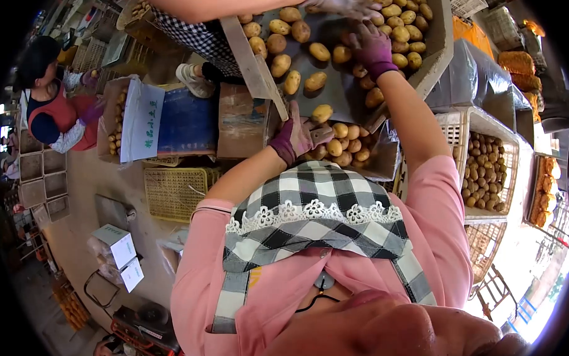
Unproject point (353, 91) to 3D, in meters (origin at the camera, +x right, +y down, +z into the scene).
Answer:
(0.185, -0.232, 0.461)

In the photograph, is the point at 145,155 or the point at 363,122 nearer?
the point at 363,122

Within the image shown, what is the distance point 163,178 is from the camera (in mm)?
1085

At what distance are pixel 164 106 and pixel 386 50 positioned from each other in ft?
3.498

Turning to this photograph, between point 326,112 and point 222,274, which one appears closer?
point 222,274

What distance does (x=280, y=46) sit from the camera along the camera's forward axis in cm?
38.0

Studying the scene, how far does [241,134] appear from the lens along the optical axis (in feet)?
2.810

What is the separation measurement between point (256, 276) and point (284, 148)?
27.2 centimetres

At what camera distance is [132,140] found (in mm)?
711

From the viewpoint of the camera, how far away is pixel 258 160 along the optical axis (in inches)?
14.69

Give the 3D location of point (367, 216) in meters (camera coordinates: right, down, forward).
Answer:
(0.098, 0.045, 0.210)

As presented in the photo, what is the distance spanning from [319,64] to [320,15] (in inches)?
5.55

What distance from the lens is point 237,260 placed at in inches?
7.47

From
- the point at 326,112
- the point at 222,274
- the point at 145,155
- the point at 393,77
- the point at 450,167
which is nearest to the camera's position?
the point at 222,274

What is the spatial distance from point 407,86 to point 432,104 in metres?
0.494

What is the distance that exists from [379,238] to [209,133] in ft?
2.951

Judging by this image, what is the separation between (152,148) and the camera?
2.936 ft

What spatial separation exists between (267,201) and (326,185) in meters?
0.087

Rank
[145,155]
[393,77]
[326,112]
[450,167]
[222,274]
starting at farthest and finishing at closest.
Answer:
[145,155] → [326,112] → [393,77] → [450,167] → [222,274]

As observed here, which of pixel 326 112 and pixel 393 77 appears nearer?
pixel 393 77

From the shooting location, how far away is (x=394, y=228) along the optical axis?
0.196 m

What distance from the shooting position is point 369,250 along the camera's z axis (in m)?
0.180

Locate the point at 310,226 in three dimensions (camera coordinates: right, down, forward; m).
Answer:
(0.027, 0.051, 0.199)
